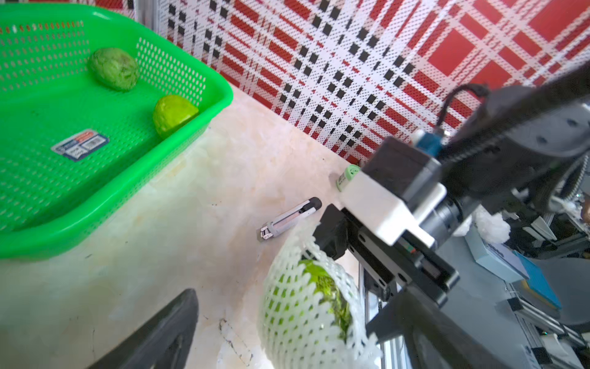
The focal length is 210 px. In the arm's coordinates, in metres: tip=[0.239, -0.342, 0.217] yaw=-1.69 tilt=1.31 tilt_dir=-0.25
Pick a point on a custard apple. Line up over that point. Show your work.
Custard apple: pixel (322, 281)
Where the gripper would land: (218, 368)
Gap right in the image ≈ 0.030 m
Gap up in the image ≈ 0.022 m
Image right, in the arm's axes = (cos(yaw), sin(yaw)) = (cos(-1.69), sin(-1.69)) = (-0.119, -0.993)
Image up, in the arm's axes = (-sin(yaw), cos(yaw)) = (0.993, -0.119)
Move = gap right × image right + gap up × image up = 0.030 × (-0.119, -0.993) + 0.022 × (0.993, -0.119) = (0.018, -0.032) m
New position = tip + move = (0.239, -0.342) + (0.018, -0.032) = (0.257, -0.374) m
Distance to move = √(0.018² + (-0.032)²) = 0.037 m
Lined up already (within 0.02 m)? 0.037 ≥ 0.02, so no
